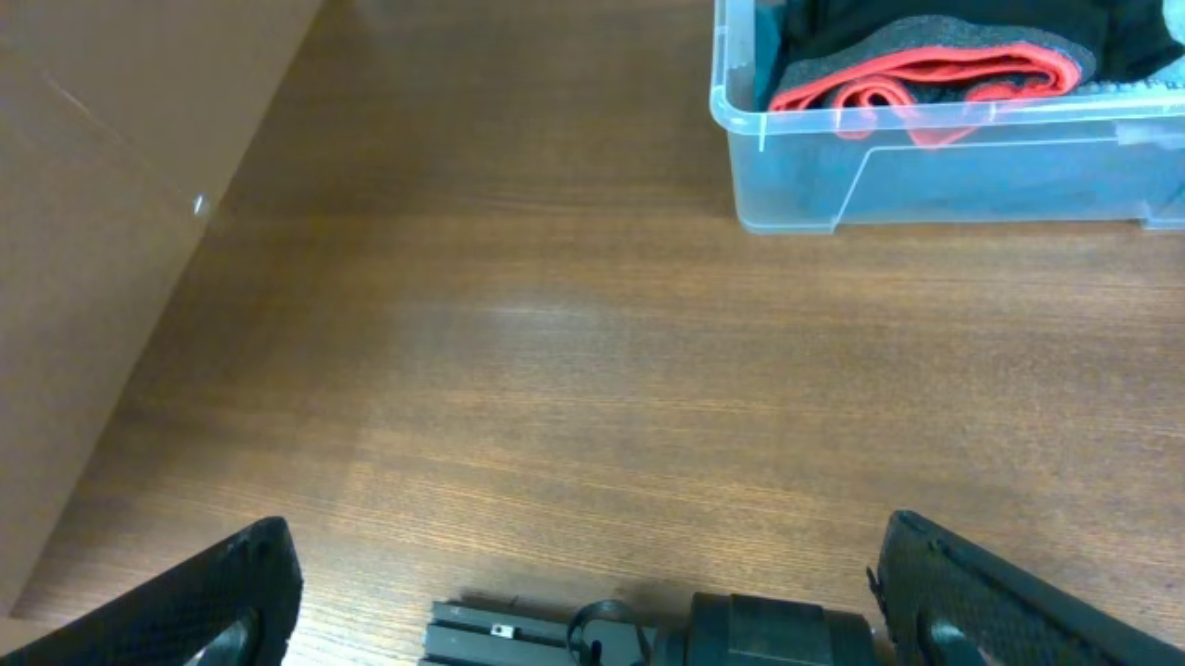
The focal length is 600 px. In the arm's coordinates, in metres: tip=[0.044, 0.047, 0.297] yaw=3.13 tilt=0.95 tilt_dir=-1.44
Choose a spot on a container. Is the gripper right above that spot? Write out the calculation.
Container: pixel (1076, 156)
Going straight down, the gripper lands at: (686, 620)
Offset right in the picture ≈ 0.255 m
Offset up in the picture ≈ 0.251 m
Picture right, in the arm's axes = (cos(yaw), sin(yaw)) = (cos(3.13), sin(3.13)) = (-1.000, 0.012)
Picture up, in the arm's axes = (-sin(yaw), cos(yaw)) = (-0.012, -1.000)
Move = offset right * picture right + offset up * picture up = 0.255 * (-1.000, 0.012) + 0.251 * (-0.012, -1.000) = (-0.258, -0.248) m
Target = tip + move = (0.044, 0.047) + (-0.258, -0.248) = (-0.214, -0.201) m
Distance to move = sqrt((-0.258)^2 + (-0.248)^2) = 0.358 m
Lined up (within 0.02 m)? 0.358 >= 0.02, so no
